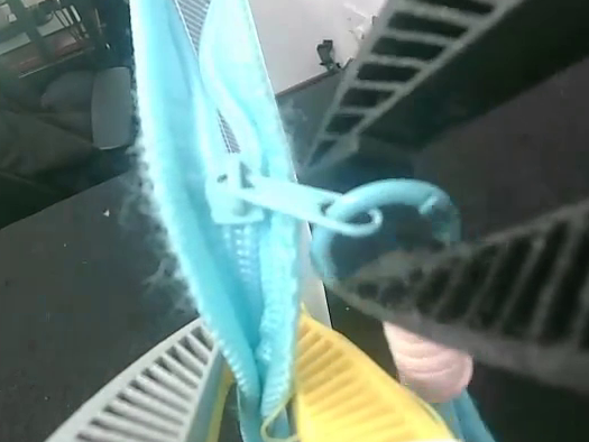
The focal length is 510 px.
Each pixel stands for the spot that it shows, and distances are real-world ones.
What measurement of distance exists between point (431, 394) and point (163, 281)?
0.814ft

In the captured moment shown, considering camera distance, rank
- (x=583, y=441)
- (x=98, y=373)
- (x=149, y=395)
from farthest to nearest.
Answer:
(x=98, y=373)
(x=583, y=441)
(x=149, y=395)

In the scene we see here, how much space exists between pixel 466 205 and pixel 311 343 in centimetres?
22.3

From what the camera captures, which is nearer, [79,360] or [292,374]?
[292,374]

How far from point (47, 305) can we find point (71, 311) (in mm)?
21

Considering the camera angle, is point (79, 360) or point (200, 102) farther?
point (79, 360)

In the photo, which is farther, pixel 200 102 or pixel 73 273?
pixel 73 273

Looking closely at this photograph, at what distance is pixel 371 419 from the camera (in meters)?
0.091

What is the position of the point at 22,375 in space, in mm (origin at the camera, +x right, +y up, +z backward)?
(-160, -91, -303)

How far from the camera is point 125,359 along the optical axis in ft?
0.958

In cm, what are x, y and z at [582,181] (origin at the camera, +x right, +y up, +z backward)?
(16.9, 2.3, -30.1)

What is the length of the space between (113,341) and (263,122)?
0.240m

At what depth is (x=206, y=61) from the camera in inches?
4.23

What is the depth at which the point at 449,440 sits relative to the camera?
76mm

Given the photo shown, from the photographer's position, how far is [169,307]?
12.17 inches

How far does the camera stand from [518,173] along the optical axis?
0.316 meters

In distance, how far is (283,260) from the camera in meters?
0.101

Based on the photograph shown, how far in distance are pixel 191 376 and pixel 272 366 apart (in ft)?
0.053

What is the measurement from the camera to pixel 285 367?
0.336 feet

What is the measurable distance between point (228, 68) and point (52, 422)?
25.1 centimetres

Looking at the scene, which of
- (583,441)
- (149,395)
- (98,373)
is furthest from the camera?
(98,373)

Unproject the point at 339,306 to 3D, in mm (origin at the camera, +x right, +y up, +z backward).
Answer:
(25, -47, -282)

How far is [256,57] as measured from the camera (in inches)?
4.13
